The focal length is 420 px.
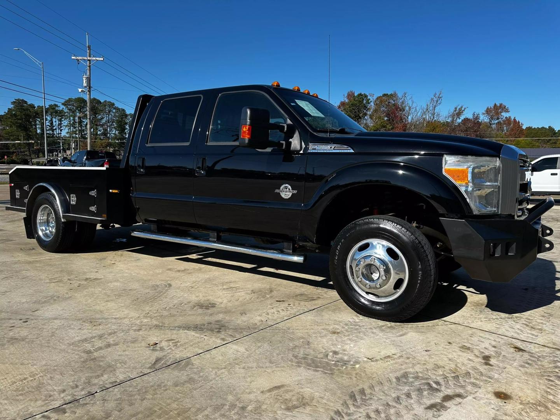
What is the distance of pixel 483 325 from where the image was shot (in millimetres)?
3432

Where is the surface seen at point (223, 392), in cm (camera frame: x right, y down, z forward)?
(-33, 105, 241)

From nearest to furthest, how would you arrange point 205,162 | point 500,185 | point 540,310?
point 500,185
point 540,310
point 205,162

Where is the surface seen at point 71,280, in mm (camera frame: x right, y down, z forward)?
(-2325, 784, 4680)

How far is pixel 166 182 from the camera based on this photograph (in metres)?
4.93

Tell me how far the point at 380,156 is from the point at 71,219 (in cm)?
429

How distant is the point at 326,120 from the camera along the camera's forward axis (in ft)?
14.1

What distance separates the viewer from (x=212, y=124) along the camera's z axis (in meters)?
4.64

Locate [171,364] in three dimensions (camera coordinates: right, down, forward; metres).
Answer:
(-0.71, 1.01, 2.74)

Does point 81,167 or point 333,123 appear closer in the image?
point 333,123

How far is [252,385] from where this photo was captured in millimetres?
2486

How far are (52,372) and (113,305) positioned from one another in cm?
126

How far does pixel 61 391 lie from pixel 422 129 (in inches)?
1609

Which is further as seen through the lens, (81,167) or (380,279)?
(81,167)

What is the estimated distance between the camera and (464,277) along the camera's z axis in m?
4.96

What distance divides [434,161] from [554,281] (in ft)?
8.95

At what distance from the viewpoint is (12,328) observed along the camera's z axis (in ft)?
10.9

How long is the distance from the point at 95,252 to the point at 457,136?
512 cm

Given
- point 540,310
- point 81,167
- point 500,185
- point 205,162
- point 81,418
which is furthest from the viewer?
point 81,167

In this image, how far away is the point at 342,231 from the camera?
3.65 meters

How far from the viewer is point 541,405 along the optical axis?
2.27 m

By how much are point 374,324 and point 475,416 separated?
128 cm

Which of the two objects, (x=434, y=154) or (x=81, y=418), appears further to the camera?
(x=434, y=154)
